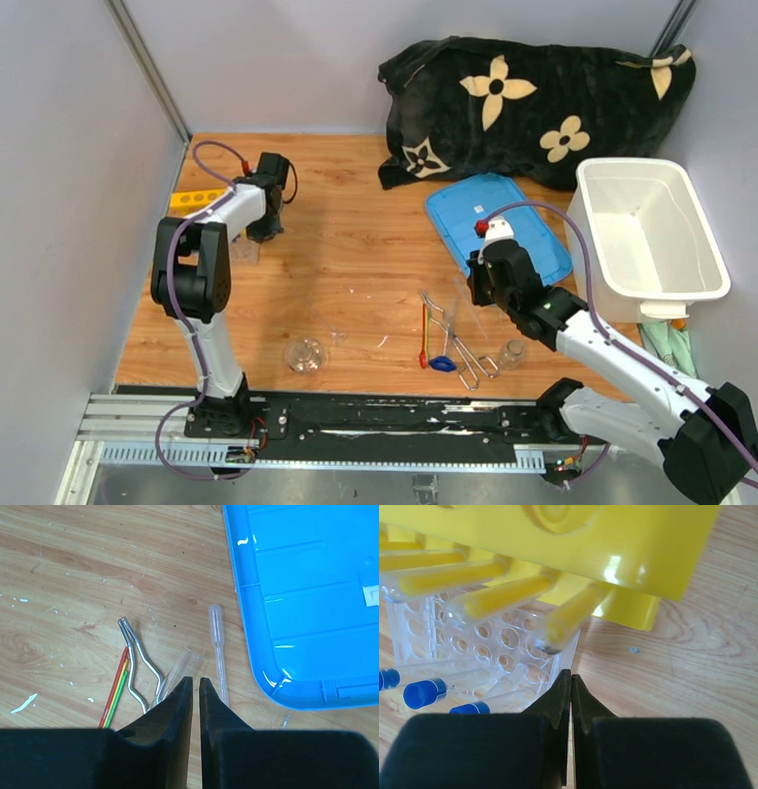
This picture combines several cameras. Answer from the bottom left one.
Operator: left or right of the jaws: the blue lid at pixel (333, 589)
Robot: right
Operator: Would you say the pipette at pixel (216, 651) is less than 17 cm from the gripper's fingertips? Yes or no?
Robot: Yes.
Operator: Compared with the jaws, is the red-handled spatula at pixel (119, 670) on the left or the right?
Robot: left
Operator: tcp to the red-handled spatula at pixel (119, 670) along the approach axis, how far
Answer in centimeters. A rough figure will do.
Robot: 7
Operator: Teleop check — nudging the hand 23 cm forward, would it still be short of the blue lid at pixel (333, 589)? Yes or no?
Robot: No.
